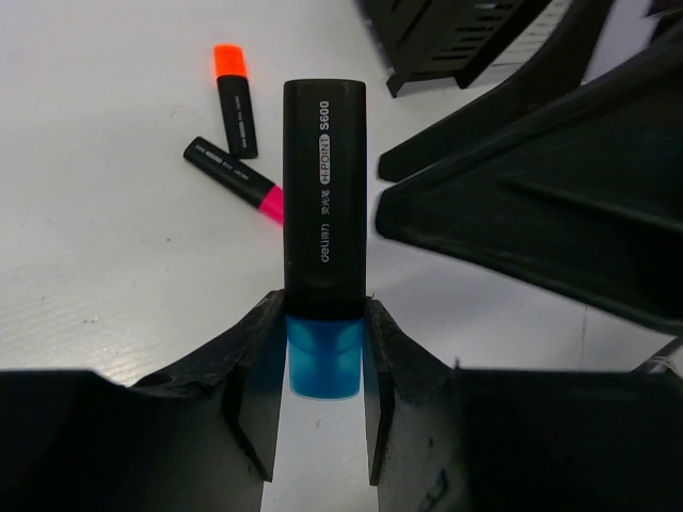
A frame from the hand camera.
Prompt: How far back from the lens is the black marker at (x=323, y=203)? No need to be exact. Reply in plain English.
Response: That's 12 centimetres.

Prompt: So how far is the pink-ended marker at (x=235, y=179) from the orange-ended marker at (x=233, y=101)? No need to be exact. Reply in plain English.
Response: Approximately 7 centimetres.

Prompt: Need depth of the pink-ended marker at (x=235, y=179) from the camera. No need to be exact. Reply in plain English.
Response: I'd say 33 centimetres.

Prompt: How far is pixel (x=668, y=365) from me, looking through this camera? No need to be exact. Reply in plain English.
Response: It's roughly 48 centimetres from the lens.

